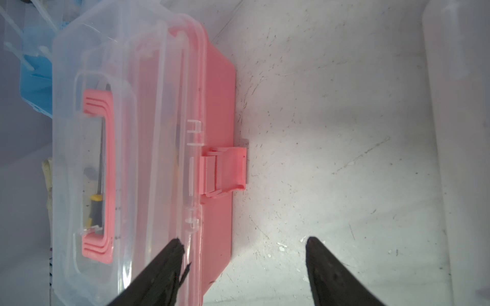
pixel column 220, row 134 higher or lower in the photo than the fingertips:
Higher.
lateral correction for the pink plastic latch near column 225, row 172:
Left.
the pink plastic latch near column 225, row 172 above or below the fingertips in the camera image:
Above.
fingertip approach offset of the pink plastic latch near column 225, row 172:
0.090 meters.
